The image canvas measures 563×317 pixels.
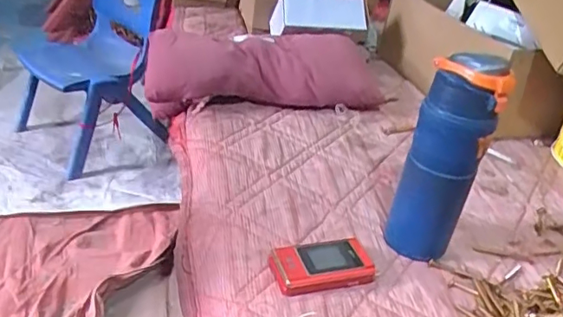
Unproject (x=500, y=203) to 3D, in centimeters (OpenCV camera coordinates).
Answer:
(29.7, 6.1, 70.9)

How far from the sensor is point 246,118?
2.649 feet

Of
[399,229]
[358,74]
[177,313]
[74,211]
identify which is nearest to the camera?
[399,229]

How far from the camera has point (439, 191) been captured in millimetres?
551

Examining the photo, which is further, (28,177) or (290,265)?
(28,177)

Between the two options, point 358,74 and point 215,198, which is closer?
point 215,198

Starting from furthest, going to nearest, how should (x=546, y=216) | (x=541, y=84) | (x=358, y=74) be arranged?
(x=358, y=74) → (x=541, y=84) → (x=546, y=216)

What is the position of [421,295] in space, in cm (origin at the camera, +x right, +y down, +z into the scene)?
(14.3, 14.1, 53.5)

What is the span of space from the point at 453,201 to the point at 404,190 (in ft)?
0.171

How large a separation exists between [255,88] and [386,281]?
38.1 centimetres

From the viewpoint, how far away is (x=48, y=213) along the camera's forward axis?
1197 millimetres

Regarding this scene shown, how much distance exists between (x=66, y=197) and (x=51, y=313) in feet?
1.045

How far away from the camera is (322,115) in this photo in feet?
2.785

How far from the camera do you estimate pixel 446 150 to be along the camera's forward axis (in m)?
0.531

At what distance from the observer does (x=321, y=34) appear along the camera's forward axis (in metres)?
0.937

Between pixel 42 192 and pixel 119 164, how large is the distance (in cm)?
22.2

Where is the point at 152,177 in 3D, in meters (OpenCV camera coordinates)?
(-0.341, 0.051, 1.375)

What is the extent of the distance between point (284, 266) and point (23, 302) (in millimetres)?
702

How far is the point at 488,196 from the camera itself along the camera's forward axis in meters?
0.718

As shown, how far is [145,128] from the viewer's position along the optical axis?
1432 millimetres

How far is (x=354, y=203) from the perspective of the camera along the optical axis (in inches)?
26.28

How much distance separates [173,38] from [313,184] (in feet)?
1.088

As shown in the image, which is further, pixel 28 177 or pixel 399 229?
pixel 28 177
